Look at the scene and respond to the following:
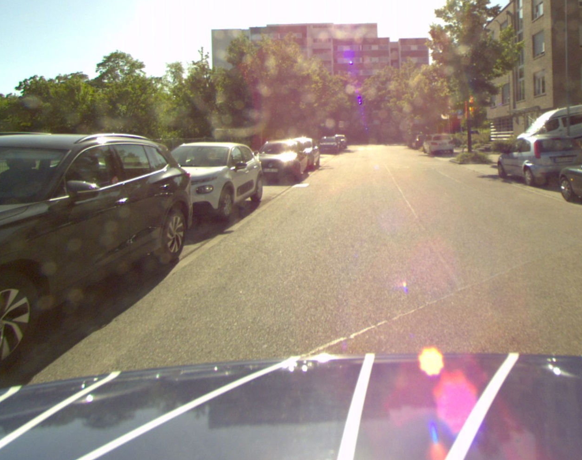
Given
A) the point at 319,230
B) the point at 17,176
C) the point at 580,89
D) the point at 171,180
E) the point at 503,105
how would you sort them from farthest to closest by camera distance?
the point at 503,105 → the point at 580,89 → the point at 319,230 → the point at 171,180 → the point at 17,176

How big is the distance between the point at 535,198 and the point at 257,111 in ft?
85.2

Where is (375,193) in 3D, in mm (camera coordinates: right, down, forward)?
(2425, -988, 11810)

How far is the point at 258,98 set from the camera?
27.4 metres

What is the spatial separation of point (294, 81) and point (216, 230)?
79.0ft

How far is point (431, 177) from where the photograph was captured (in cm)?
1523

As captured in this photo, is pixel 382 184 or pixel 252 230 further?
pixel 382 184

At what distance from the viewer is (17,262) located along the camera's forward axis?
3.51 m

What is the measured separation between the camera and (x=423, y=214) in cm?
865

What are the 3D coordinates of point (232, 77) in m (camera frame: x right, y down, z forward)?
(-3.95, -10.51, 29.25)

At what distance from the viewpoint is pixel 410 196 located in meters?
11.1

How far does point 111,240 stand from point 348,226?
441 cm

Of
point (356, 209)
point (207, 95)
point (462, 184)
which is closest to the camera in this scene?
point (356, 209)

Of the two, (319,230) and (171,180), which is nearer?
(171,180)

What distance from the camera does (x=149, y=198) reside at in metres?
5.40

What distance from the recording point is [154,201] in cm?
521

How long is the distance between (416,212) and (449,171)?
31.7ft

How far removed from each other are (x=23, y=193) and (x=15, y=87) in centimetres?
6403

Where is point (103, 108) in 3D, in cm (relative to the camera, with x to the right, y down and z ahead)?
(-2108, -1428, 5199)

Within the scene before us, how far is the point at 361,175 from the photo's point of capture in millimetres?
17351

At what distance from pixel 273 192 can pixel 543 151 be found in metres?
8.07

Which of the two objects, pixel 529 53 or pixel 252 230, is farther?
pixel 529 53

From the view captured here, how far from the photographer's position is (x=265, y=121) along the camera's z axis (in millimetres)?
28689
